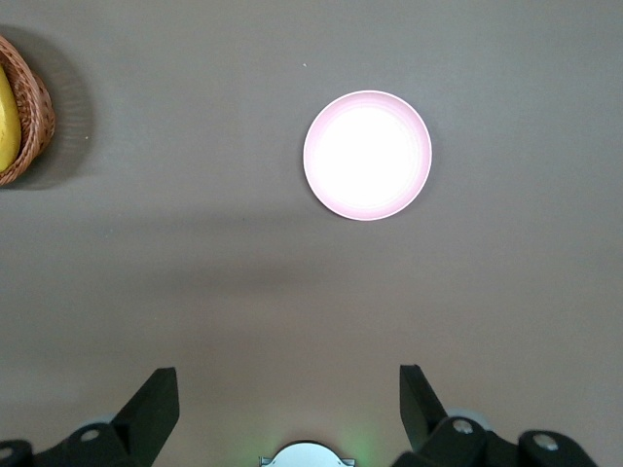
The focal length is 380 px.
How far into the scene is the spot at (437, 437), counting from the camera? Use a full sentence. The range from the camera to the spot at (437, 437) is 10.0 cm.
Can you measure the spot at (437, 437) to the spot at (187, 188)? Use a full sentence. The 3D distance between the spot at (437, 437) and the spot at (187, 188) comes to 59.2 cm.
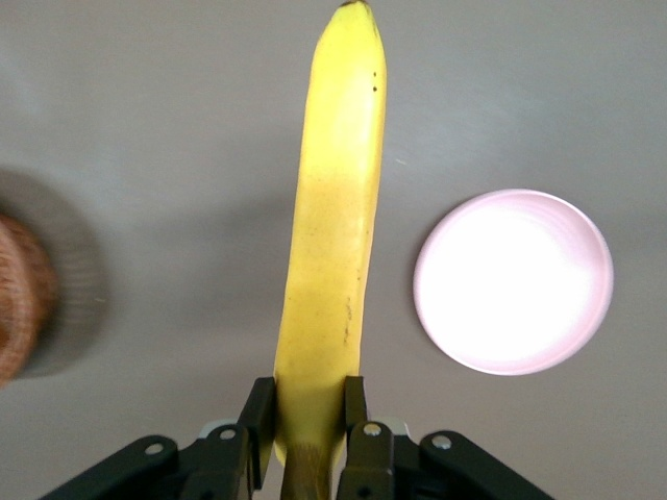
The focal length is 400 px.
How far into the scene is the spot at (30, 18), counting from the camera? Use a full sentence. The range from the camera to the spot at (30, 18) is 41.1 cm.
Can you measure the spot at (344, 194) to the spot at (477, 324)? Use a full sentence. The 3D distance between the spot at (344, 194) and the spot at (477, 324) comes to 34.0 cm.
